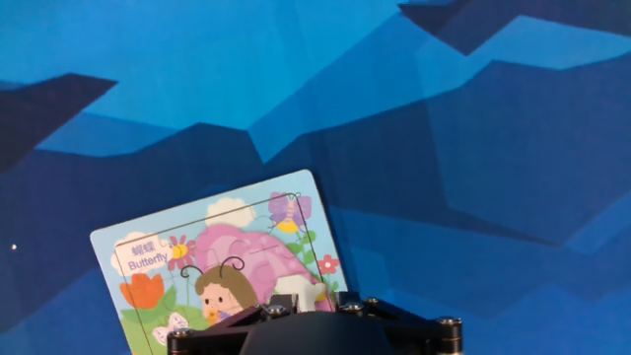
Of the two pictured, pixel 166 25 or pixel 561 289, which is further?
pixel 561 289

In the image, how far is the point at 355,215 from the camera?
0.29 metres

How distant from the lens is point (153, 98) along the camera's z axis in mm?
280

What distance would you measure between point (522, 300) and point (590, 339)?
5.5 cm

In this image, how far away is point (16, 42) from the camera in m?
0.28

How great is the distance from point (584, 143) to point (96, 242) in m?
0.32

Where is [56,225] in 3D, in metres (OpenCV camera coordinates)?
(-0.168, 0.026, 0.286)

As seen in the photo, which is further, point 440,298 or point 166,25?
point 440,298

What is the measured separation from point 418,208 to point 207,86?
156mm

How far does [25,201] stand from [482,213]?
0.964 feet

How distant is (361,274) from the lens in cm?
29.4

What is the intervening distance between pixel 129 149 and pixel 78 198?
0.05 metres

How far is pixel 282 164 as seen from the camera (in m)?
0.29

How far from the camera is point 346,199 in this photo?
0.29m

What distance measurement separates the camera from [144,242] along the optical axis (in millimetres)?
284

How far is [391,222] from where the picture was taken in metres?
0.29

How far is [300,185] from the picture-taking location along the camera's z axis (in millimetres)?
283

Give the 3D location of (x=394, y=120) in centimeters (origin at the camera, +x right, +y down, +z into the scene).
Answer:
(4.8, -4.0, 28.4)

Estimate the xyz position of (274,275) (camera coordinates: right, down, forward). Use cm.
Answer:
(-2.9, 5.9, 28.7)

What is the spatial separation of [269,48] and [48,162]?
157mm
